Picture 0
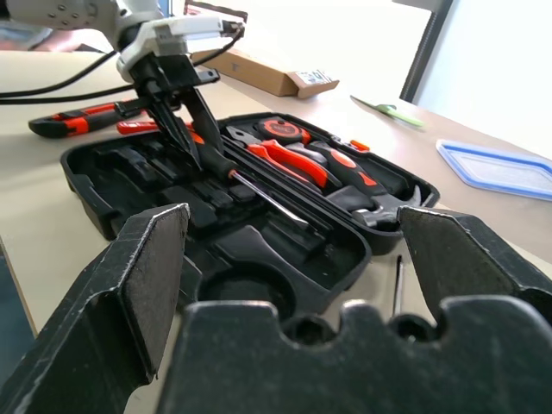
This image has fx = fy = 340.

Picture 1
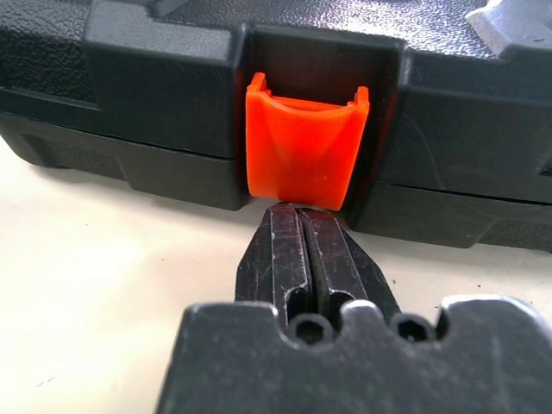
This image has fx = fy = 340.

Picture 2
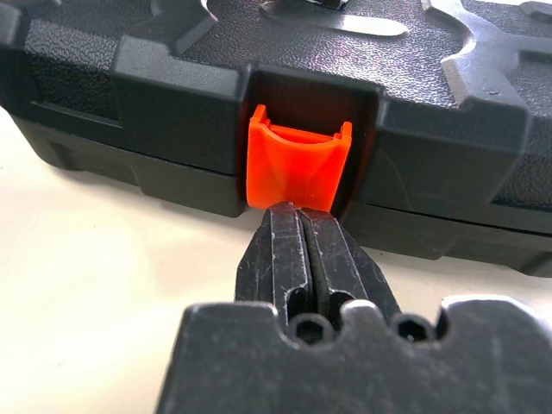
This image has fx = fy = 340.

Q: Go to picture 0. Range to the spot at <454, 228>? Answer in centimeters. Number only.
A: 7.5
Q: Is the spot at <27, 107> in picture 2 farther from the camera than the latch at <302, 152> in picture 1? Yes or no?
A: Yes.
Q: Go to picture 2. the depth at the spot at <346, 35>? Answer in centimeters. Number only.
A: 11.2
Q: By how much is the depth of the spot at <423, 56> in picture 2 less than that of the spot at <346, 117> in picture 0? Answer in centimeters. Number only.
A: 50.4
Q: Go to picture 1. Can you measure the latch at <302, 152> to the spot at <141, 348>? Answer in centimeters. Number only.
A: 6.7
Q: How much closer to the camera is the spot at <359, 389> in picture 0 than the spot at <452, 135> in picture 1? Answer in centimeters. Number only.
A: 3.2
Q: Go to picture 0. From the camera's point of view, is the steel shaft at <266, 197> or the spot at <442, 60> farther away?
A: spot at <442, 60>
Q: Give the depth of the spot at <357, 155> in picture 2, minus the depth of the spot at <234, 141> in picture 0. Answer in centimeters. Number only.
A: -26.7
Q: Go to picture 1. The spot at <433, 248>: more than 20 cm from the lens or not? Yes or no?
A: No.
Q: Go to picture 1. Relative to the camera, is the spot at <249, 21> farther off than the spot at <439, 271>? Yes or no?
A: No.
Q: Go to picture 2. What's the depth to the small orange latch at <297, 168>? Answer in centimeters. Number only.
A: 9.6
